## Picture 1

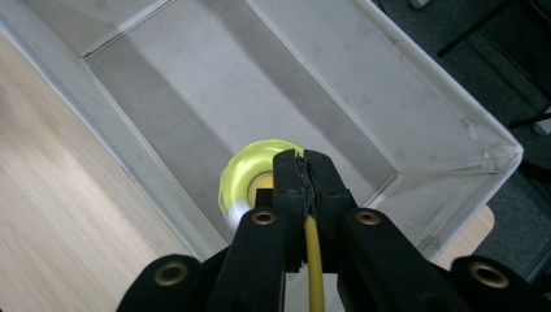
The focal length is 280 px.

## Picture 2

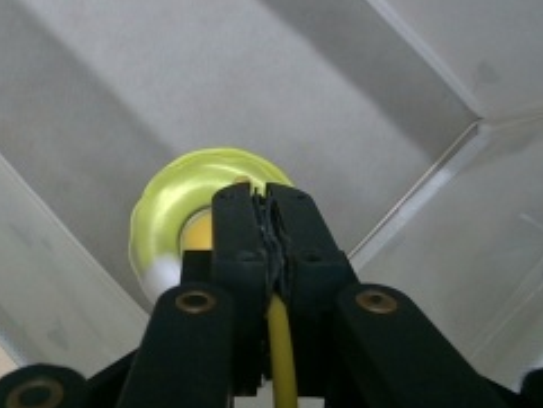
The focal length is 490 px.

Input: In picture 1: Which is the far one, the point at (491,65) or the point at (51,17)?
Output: The point at (491,65).
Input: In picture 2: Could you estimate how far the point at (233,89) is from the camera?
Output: 13.5 inches.
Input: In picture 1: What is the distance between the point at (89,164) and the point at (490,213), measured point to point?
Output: 24.6 inches.
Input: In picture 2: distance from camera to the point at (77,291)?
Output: 10.1 inches.
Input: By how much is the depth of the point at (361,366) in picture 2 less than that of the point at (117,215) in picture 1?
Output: 13.0 inches.
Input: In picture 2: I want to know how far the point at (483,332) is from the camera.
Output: 7.7 inches.
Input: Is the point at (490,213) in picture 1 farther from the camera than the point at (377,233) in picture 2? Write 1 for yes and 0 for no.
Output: 1
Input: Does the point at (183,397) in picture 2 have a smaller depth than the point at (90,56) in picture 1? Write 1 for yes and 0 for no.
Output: 1
